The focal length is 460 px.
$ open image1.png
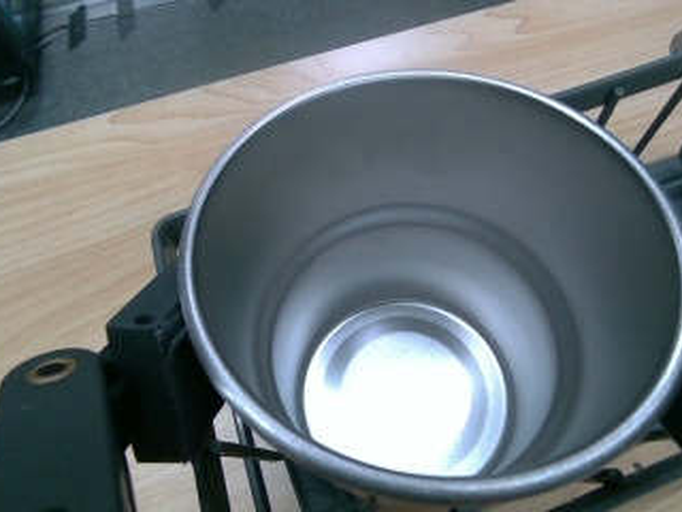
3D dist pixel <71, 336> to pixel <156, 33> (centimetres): 129.6
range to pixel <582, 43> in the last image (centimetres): 26.5
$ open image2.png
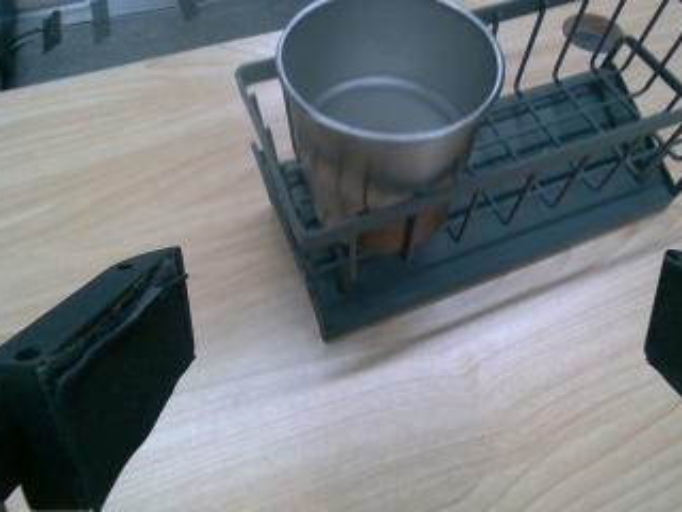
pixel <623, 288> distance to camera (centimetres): 25.2
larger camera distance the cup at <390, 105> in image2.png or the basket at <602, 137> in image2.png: cup
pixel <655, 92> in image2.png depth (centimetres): 32.6
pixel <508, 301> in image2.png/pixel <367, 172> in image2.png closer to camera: pixel <367, 172> in image2.png
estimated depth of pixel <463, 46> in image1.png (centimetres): 27.3
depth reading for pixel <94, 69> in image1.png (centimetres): 124.1
